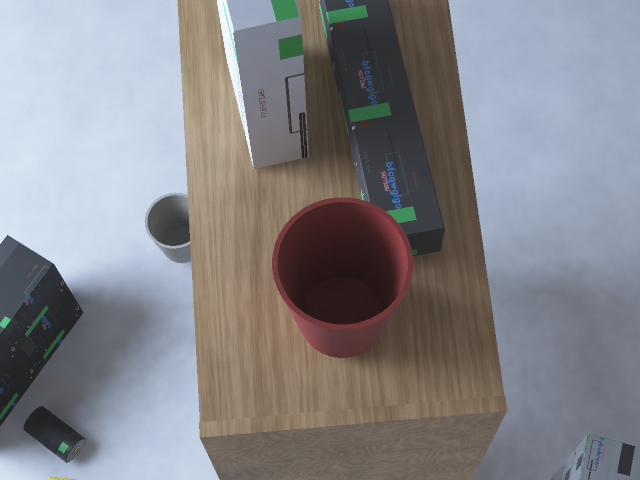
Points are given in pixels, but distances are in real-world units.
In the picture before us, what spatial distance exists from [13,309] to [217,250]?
21.56 inches

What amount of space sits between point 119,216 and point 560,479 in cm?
59.0

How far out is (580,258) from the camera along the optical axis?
4.872 ft

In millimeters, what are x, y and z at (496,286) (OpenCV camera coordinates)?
(203, 53, 1474)

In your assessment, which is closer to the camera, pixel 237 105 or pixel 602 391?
pixel 237 105

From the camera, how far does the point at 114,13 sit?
5.290 ft

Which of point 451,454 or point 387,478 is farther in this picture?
point 387,478

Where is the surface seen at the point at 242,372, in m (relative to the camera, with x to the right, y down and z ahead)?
(-0.047, 0.081, 0.786)

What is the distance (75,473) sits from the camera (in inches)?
55.25

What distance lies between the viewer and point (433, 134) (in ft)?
2.763

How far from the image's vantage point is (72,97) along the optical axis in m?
1.571

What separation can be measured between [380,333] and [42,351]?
2.449 ft

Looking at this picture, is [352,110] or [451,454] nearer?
[352,110]

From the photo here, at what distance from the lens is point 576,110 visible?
1554 millimetres

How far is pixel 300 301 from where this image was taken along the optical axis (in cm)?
78.4

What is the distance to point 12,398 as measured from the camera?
141.1 cm

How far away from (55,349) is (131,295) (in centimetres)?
10.5
